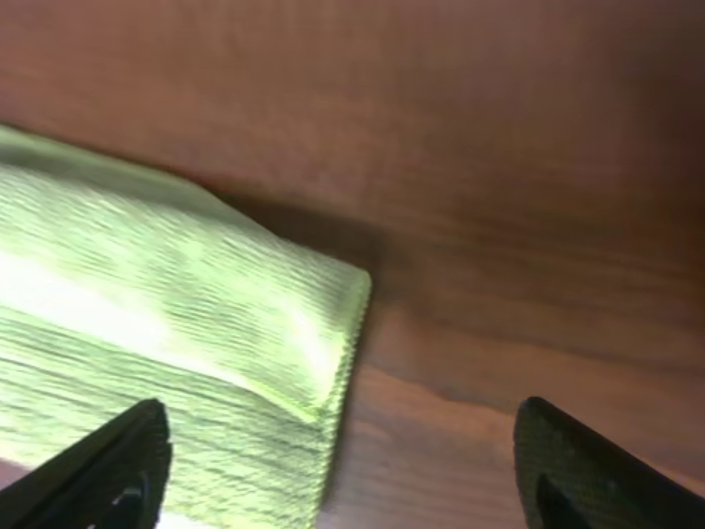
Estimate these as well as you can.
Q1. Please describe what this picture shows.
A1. The picture shows a light green, ribbed cloth lying on a brown wooden surface, with the two dark fingers of a gripper visible at the lower left and lower right.

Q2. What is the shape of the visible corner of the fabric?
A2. The visible corner is roughly angular with a slightly rounded tip.

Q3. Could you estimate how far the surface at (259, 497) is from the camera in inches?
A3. Approx. 6.6 inches

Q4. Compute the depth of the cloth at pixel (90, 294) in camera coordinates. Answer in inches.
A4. Approx. 6.2 inches

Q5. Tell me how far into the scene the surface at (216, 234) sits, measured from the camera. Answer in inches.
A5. Approx. 6.1 inches

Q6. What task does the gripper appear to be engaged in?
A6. The gripper appears to be manipulating a cloth, possibly to fold or unfold it.

